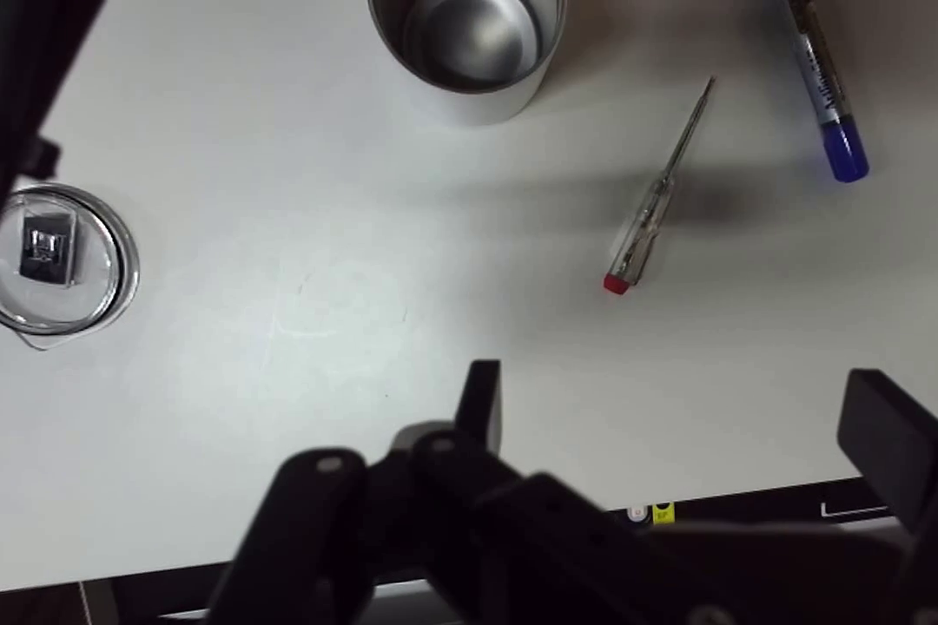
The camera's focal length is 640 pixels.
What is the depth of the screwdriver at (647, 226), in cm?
38.5
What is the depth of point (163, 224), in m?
0.359
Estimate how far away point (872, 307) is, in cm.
41.5
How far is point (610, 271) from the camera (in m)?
0.391
